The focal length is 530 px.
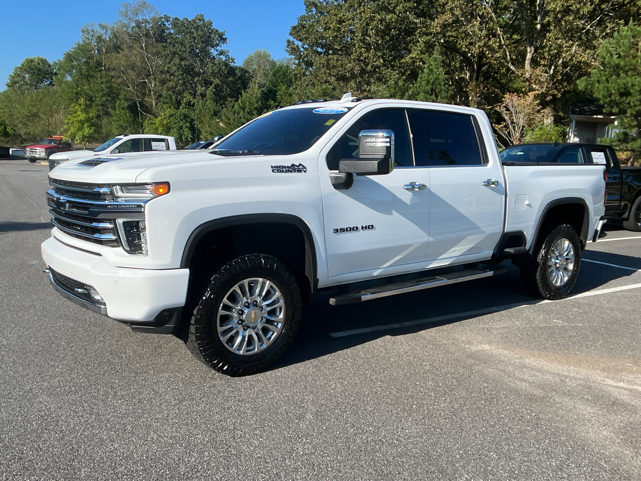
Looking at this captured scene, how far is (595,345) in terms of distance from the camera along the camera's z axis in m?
4.73

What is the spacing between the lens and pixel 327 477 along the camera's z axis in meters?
2.74

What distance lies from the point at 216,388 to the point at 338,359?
1.04 meters

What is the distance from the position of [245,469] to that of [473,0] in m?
28.8

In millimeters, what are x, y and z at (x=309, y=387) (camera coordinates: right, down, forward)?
(-75, 1038, 3752)

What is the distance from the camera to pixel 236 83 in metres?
71.4

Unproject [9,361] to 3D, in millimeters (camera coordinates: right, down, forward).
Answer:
(-2351, 917, 4004)

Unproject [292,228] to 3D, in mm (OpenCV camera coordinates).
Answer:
(-214, -91, 4074)

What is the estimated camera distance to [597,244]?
10008 millimetres

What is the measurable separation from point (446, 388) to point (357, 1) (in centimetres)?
3131

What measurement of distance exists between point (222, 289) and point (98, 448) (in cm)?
123

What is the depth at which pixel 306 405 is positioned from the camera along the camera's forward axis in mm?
3477

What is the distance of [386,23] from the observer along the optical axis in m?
29.5

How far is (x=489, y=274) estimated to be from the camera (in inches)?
207

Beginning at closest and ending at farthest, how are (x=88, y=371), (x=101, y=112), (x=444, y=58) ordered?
(x=88, y=371)
(x=444, y=58)
(x=101, y=112)

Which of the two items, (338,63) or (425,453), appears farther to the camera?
(338,63)

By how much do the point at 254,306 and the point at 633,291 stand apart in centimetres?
517

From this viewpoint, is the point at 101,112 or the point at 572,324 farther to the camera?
the point at 101,112

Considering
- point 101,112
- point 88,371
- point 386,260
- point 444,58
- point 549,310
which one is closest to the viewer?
point 88,371

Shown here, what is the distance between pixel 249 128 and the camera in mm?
5184

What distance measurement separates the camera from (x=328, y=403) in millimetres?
3516

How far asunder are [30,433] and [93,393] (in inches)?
21.0

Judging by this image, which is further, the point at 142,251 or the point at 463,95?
the point at 463,95
